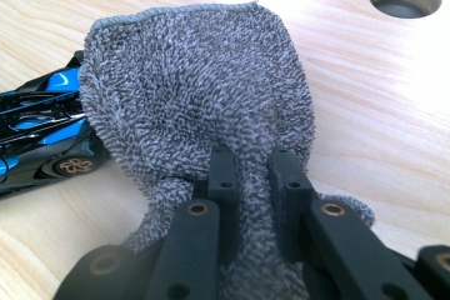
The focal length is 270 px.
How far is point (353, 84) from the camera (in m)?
0.17
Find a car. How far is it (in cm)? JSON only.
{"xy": [16, 136], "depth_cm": 14.6}
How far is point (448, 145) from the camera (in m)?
0.15
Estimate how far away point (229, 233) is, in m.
0.08
